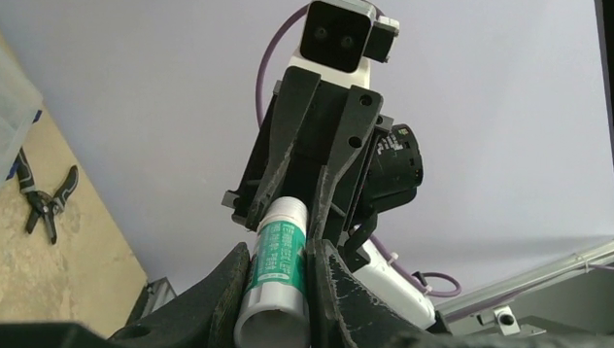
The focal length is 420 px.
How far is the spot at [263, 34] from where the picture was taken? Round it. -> 70cm
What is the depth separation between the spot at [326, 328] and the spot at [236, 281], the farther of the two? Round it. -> 3cm
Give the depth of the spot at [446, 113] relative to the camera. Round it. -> 76cm
